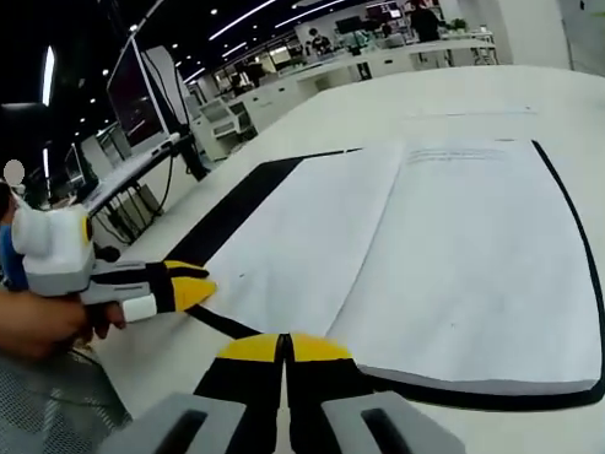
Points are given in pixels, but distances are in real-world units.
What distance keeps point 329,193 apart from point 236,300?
0.161 metres

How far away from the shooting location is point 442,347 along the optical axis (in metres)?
0.116

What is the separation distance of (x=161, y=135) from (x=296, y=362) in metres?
0.519

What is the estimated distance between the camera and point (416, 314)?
0.140m

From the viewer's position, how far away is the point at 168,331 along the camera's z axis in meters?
0.216

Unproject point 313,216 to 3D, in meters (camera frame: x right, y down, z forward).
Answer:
(0.012, -0.011, 0.275)

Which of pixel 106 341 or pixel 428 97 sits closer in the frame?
pixel 106 341

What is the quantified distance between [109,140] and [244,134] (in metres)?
3.681

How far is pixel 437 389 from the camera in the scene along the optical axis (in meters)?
0.107

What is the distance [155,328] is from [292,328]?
0.530 ft

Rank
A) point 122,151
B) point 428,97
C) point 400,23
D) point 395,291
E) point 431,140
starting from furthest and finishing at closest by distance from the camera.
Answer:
1. point 122,151
2. point 400,23
3. point 428,97
4. point 431,140
5. point 395,291

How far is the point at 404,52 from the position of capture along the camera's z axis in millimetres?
1703

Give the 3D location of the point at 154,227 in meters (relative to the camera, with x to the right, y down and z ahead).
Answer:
(-0.300, 0.002, 0.466)

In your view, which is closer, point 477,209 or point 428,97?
point 477,209

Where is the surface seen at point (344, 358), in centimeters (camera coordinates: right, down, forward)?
(1.5, 4.6, 8.2)

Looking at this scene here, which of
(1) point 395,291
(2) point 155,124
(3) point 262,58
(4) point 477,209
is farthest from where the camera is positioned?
(3) point 262,58

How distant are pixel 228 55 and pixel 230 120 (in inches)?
131.75

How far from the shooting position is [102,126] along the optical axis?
410.4cm

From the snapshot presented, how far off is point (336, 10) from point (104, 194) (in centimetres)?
675.2

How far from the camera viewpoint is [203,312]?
0.224 metres

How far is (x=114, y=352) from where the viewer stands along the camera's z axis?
0.211m

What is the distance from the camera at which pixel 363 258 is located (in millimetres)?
196
